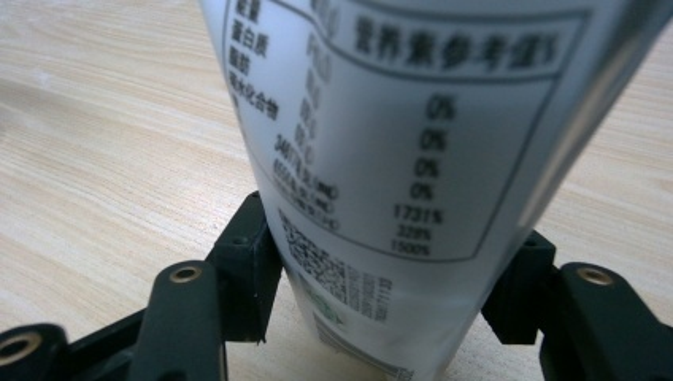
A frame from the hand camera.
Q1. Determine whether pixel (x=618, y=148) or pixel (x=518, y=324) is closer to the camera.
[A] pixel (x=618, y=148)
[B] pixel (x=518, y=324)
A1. B

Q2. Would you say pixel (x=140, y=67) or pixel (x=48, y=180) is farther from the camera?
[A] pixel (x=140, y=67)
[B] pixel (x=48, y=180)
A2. A

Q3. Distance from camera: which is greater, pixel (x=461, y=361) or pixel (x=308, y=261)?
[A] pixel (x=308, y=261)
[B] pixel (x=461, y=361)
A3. B

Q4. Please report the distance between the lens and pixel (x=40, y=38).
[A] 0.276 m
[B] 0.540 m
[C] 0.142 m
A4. A

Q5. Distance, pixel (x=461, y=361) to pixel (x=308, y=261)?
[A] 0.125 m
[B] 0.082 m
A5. B

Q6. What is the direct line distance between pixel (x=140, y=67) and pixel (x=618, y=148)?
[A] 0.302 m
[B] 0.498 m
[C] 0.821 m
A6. A

